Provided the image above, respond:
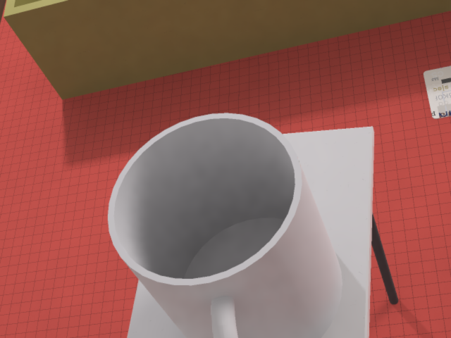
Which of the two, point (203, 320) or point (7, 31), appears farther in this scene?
point (7, 31)

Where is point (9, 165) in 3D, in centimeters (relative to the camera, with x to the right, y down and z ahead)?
(-21.2, -0.4, 81.5)

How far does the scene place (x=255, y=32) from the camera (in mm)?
776

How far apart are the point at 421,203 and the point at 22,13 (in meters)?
0.390

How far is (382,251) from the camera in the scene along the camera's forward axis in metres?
0.552

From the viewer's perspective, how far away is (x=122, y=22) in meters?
0.762

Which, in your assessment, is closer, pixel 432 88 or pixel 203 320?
pixel 203 320

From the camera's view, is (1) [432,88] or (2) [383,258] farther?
(1) [432,88]

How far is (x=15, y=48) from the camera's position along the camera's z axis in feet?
3.005

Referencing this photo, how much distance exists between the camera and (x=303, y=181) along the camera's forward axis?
356 mm

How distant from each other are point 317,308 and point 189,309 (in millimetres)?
68

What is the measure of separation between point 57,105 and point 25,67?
0.079 m

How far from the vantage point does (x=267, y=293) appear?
356 mm

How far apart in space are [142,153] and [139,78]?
17.54 inches

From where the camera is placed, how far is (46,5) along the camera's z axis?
74.4 centimetres

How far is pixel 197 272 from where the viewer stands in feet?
1.471

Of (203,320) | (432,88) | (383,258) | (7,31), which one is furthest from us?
(7,31)

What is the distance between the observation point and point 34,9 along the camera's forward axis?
29.41 inches

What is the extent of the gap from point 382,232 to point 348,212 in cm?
21.3

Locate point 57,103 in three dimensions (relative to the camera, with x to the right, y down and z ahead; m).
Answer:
(-0.171, -0.067, 0.845)

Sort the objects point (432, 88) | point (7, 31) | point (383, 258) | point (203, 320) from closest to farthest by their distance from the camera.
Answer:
1. point (203, 320)
2. point (383, 258)
3. point (432, 88)
4. point (7, 31)

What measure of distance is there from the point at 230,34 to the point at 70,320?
0.298 m

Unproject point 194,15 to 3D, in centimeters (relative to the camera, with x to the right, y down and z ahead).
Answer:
(-2.9, -14.0, 75.7)
